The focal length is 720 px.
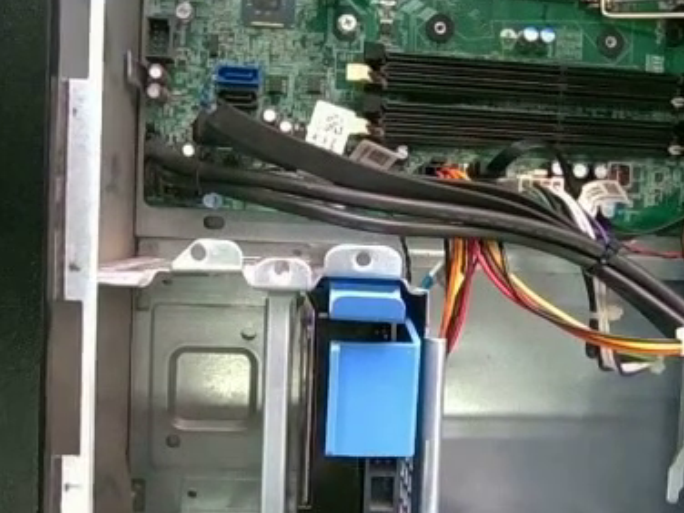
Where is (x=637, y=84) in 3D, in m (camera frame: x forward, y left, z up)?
(0.304, -0.126, 0.073)

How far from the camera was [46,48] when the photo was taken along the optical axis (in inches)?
5.44

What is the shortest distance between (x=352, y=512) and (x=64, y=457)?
0.213 ft

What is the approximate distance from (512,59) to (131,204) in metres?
0.169

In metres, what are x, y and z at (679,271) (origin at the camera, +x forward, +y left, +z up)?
(0.309, -0.148, -0.007)

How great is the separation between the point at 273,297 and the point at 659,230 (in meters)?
0.208

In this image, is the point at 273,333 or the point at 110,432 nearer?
the point at 273,333

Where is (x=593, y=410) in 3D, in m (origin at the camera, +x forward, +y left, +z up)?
(0.330, -0.118, -0.072)

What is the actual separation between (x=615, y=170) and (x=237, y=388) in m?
0.187

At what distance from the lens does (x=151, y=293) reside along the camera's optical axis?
31.0 cm

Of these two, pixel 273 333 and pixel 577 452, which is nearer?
pixel 273 333

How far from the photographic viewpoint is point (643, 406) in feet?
1.088

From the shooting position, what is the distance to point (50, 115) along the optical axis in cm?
13.9

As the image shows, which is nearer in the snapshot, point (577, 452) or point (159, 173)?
point (159, 173)

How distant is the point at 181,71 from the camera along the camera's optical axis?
0.962 ft

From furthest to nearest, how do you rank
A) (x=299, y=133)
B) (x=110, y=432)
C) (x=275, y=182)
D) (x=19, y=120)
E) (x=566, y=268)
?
1. (x=566, y=268)
2. (x=299, y=133)
3. (x=110, y=432)
4. (x=275, y=182)
5. (x=19, y=120)

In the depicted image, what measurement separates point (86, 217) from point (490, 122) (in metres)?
0.195

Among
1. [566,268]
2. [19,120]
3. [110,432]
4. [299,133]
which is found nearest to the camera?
[19,120]

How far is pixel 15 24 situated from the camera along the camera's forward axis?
138mm

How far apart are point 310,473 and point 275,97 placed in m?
0.175

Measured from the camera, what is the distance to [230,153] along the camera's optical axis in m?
0.291

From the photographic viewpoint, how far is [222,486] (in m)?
0.313

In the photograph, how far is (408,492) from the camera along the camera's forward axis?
0.563 ft
